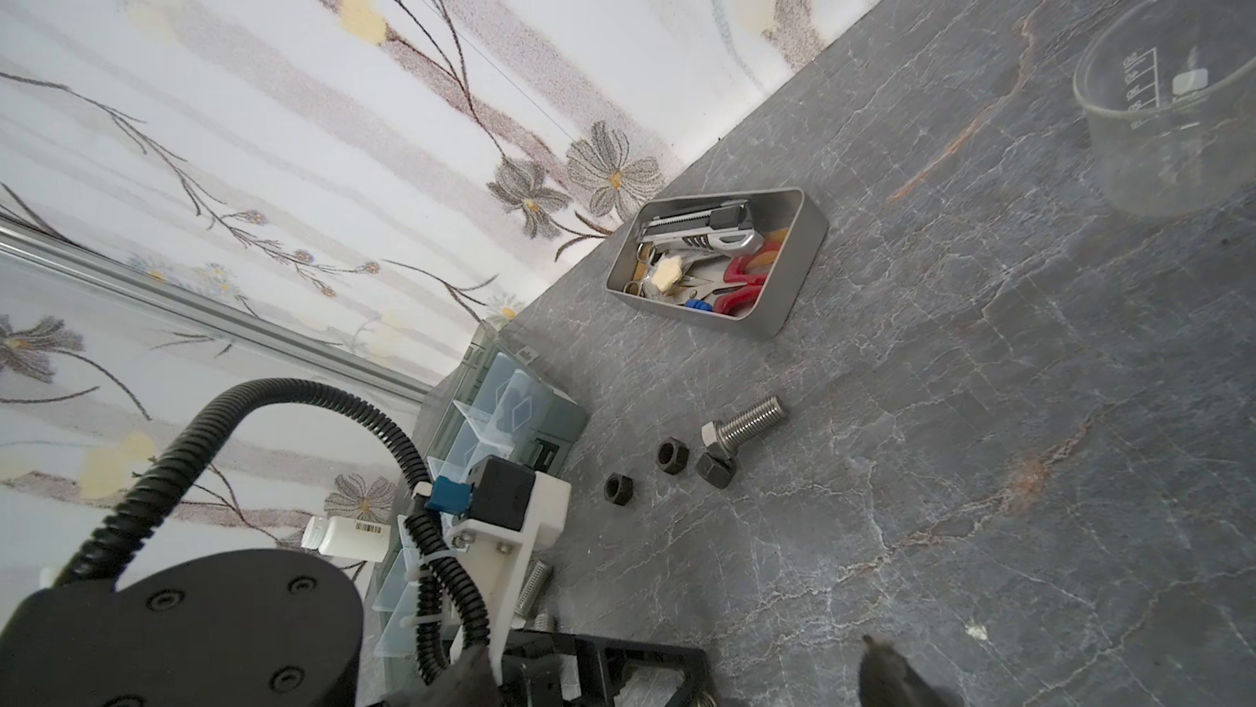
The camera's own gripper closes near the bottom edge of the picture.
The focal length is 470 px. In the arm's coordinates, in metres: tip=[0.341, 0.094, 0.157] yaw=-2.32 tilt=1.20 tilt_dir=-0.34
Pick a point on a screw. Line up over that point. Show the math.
Screw: at (746, 426)
Spot straight below the gripper: (943, 696)
Error right in the picture ≈ -0.065 m
Error up in the picture ≈ 0.132 m
Picture right, in the arm's axes = (cos(yaw), sin(yaw)) = (cos(-2.32), sin(-2.32)) = (-0.681, -0.732)
Picture up, in the arm's axes = (-sin(yaw), cos(yaw)) = (0.732, -0.681)
Move = error right * picture right + error up * picture up = -0.065 * (-0.681, -0.732) + 0.132 * (0.732, -0.681) = (0.141, -0.042) m
New position = tip + move = (0.341, 0.094) + (0.141, -0.042) = (0.482, 0.052) m
Distance to move = sqrt(0.141^2 + (-0.042)^2) = 0.147 m
Lined up already (within 0.02 m)? 0.147 >= 0.02, so no
